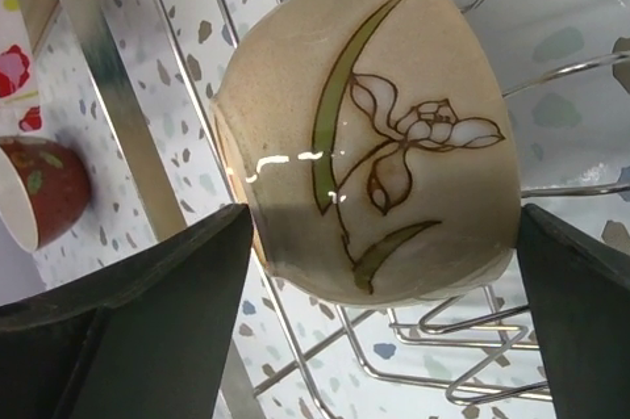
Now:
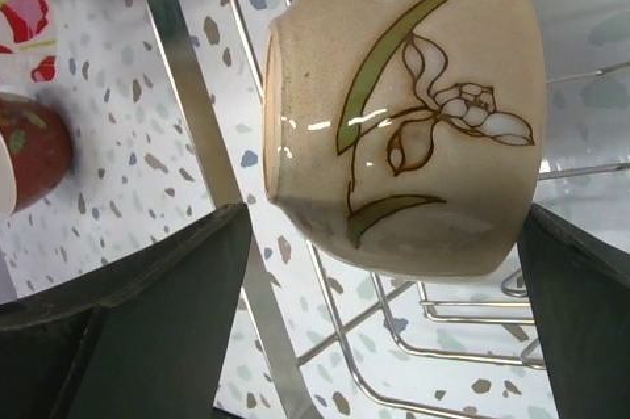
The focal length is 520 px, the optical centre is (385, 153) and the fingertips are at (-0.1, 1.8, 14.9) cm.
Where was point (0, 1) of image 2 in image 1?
out of view
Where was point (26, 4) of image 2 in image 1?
[8, 60]
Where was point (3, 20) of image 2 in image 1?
out of view
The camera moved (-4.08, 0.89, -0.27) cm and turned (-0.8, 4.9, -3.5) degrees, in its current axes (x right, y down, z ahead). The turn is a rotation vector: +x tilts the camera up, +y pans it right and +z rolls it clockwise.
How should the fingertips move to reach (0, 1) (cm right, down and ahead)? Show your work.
Same point in image 1: out of view, so can't triangulate
Depth ≈ 25.5 cm
Right of the camera ≈ -19.2 cm
Down from the camera ≈ -7.6 cm
From the fingertips = (right, down, depth) − fingertips = (-19.2, -7.6, 25.5) − (-0.1, 1.8, 14.9) = (-19.1, -9.4, 10.6) cm
Between the fingers? no
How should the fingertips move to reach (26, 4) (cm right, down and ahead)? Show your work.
Same point in image 1: (8, 60)
Lens distortion: small
With the camera's turn undone = (8, 60) rotated by (0.8, -4.9, 3.5) degrees = (-59, 20)
Disparity in x = -59 − 26 = -85 px
Pixels from centre = -59 − 385 = -444 px
Depth = (focal length × move right − pixels from centre × move ahead) ÷ disparity = (520 × (-4.08) − (-444) × (-0.27)) ÷ (-85) = (-2121.6 − 119.88) ÷ (-85) = -2241.48 ÷ (-85) = 26.4 cm
Right of the camera ≈ -18.5 cm
Down from the camera ≈ -7.7 cm
From the fingertips = (right, down, depth) − fingertips = (-18.5, -7.7, 26.4) − (-0.1, 1.8, 14.9) = (-18.4, -9.5, 11.5) cm
Between the fingers? no
